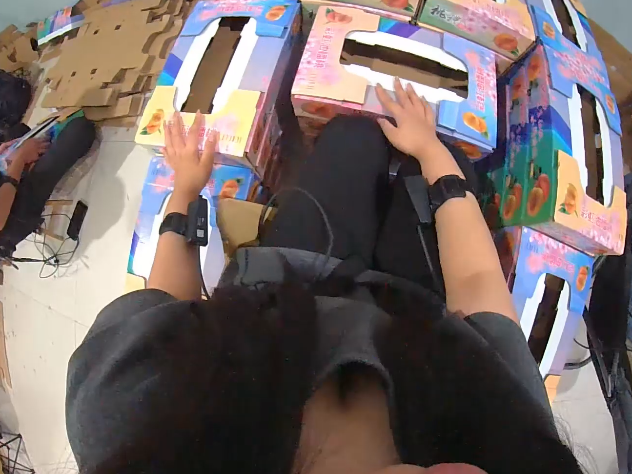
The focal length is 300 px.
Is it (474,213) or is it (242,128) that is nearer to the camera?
(474,213)

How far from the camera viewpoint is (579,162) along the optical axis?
1.210 feet

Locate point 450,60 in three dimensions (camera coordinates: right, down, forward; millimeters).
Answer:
(271, -356, 482)

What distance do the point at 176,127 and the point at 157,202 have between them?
0.18m

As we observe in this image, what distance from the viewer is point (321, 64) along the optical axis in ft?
1.61

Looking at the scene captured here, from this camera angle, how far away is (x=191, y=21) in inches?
19.91

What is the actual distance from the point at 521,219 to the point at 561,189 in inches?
4.67

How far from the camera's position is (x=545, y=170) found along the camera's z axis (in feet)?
1.34

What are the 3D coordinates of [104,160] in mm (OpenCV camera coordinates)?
(-871, -329, 981)

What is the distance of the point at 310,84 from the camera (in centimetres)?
49.5

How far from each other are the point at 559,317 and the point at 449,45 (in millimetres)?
608

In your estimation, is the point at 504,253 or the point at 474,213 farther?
the point at 504,253

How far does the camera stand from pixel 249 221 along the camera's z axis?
508 millimetres

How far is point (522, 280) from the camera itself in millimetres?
454

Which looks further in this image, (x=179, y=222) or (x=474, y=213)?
(x=179, y=222)

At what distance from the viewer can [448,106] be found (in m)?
0.48

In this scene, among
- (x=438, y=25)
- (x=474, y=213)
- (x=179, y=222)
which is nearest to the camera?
(x=474, y=213)

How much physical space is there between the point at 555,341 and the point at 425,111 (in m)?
0.54

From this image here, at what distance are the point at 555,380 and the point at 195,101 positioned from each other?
3.328 ft

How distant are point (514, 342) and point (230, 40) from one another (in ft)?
2.52

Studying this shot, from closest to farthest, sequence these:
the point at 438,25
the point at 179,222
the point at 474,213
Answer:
the point at 474,213 < the point at 179,222 < the point at 438,25

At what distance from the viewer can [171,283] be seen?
0.37 meters

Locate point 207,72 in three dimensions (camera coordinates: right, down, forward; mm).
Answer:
(-243, -378, 578)
